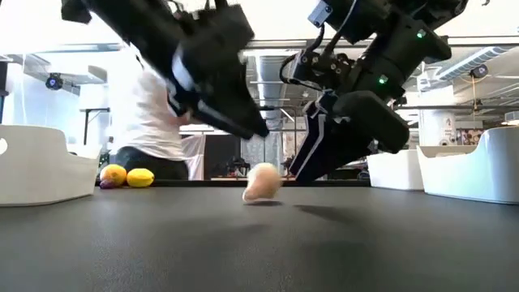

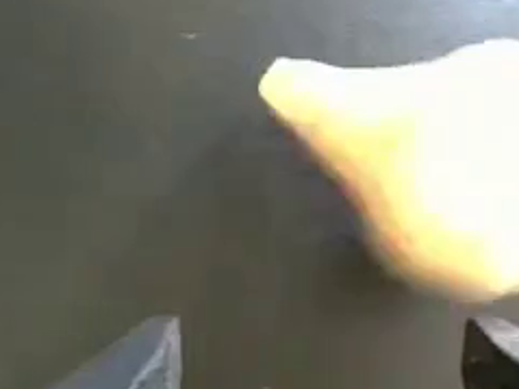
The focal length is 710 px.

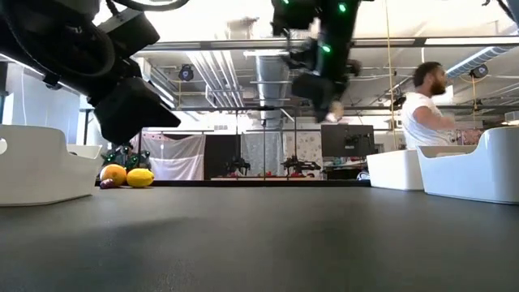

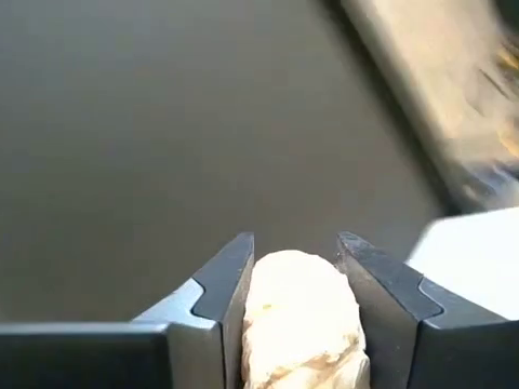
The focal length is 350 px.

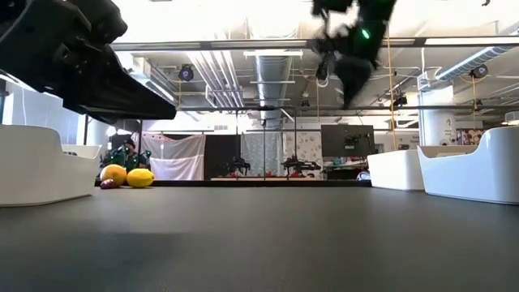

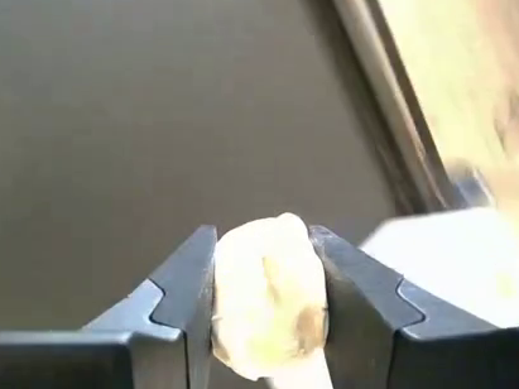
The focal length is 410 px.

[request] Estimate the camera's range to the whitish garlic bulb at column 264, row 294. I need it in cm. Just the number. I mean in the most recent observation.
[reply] 8.8
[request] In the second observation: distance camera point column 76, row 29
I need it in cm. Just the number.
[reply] 15.0
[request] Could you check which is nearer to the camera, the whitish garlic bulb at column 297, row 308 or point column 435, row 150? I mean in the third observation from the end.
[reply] whitish garlic bulb at column 297, row 308
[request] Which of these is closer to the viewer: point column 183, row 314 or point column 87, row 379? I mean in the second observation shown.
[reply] point column 87, row 379
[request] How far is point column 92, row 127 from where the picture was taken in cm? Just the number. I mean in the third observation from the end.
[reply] 21.0
